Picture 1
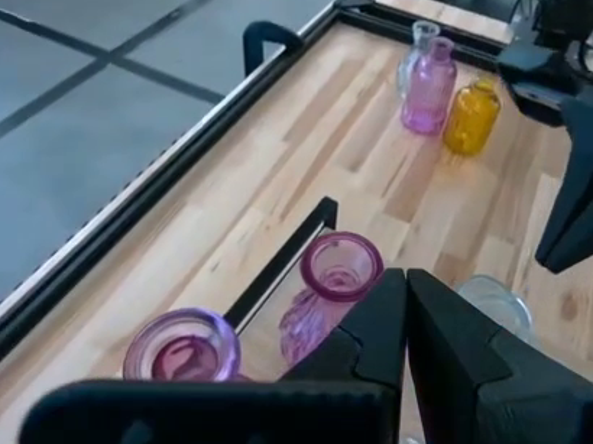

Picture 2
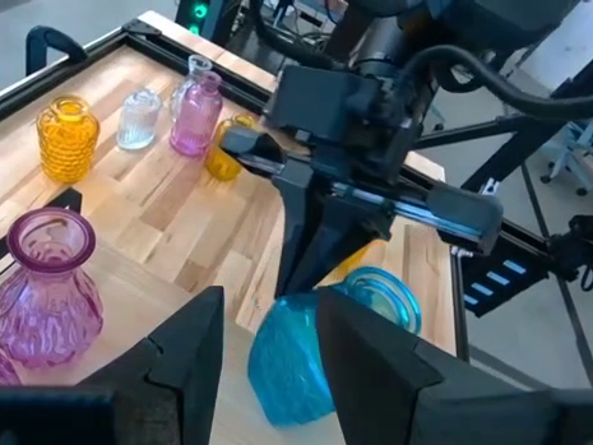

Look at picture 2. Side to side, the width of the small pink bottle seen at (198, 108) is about 5.7 centimeters.
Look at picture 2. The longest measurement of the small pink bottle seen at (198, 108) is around 13.1 centimeters.
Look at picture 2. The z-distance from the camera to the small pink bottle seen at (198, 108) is 61.1 centimeters.
